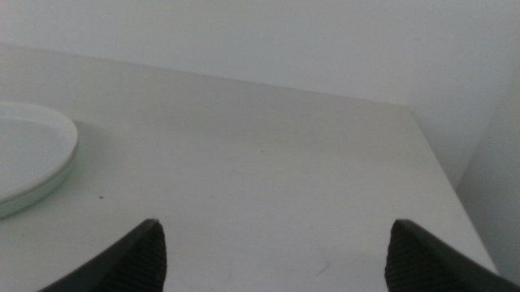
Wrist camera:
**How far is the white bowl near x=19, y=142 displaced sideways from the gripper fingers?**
10.2in to the left

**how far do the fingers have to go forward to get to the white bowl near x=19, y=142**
about 10.3in

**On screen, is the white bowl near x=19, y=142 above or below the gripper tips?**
above

